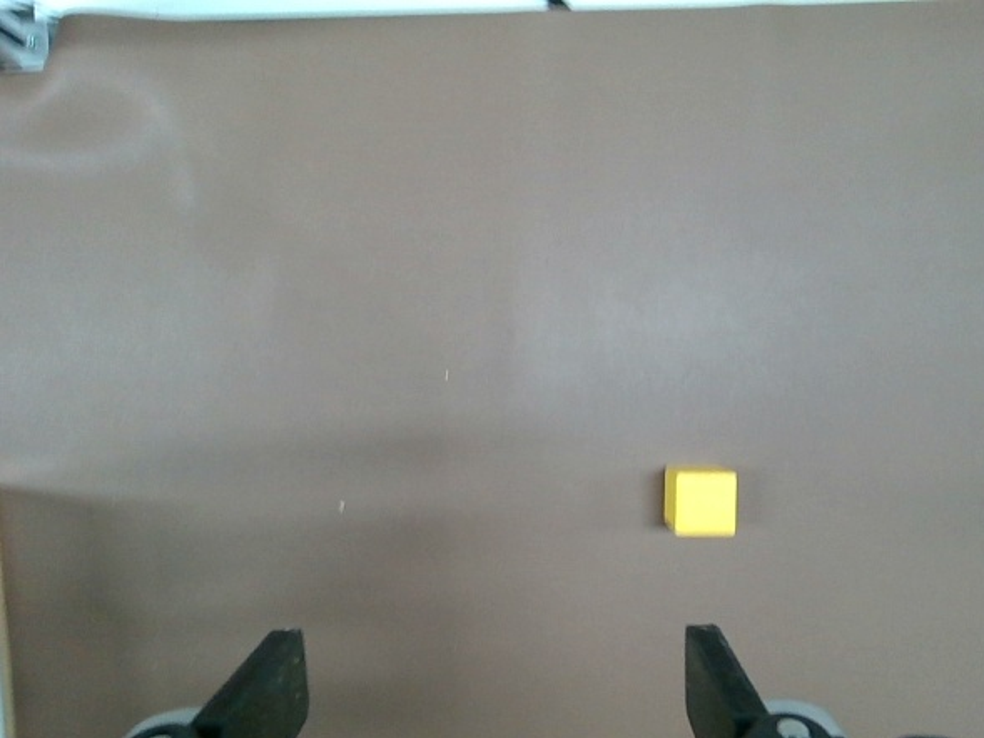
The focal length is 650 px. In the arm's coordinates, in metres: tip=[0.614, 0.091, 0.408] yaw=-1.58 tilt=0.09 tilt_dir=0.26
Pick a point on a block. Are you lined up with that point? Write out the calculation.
Block: pixel (699, 491)
Where the gripper would land: (533, 456)
Offset right in the picture ≈ 0.137 m
Offset up in the picture ≈ -0.026 m
Picture right, in the arm's axes = (cos(yaw), sin(yaw)) = (cos(-1.58), sin(-1.58)) = (-0.009, -1.000)
Picture up, in the arm's axes = (-sin(yaw), cos(yaw)) = (1.000, -0.009)
Move = offset right × picture right + offset up × picture up = 0.137 × (-0.009, -1.000) + (-0.026) × (1.000, -0.009) = (-0.027, -0.137) m
New position = tip + move = (0.614, 0.091) + (-0.027, -0.137) = (0.587, -0.046) m
Length of the move = √((-0.027)² + (-0.137)²) = 0.140 m
Lined up (within 0.02 m)? 0.140 ≥ 0.02, so no
